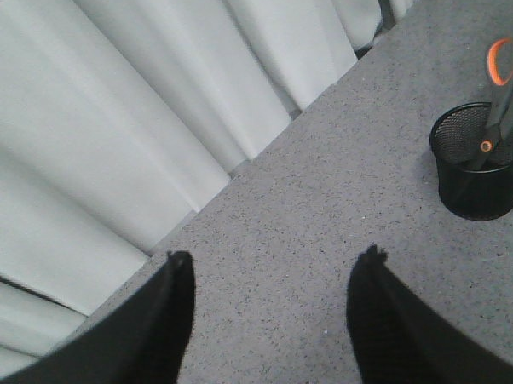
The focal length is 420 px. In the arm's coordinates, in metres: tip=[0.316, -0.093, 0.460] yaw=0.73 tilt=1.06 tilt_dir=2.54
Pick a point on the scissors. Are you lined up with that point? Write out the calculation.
Scissors: at (512, 105)
Where the gripper would land if lowered vertically: below the image
Error right in the image ≈ 0.147 m
Error up in the image ≈ 0.244 m
Image right, in the arm's axes = (cos(yaw), sin(yaw)) = (cos(0.73), sin(0.73)) = (0.745, 0.667)
Image up, in the arm's axes = (-sin(yaw), cos(yaw)) = (-0.667, 0.745)
Move = error right × image right + error up × image up = 0.147 × (0.745, 0.667) + 0.244 × (-0.667, 0.745) = (-0.053, 0.280) m
Target = tip + move = (0.316, -0.093) + (-0.053, 0.280) = (0.263, 0.187) m
Distance to move = √((-0.053)² + 0.280²) = 0.285 m
Lined up (within 0.02 m)? 0.285 ≥ 0.02, so no
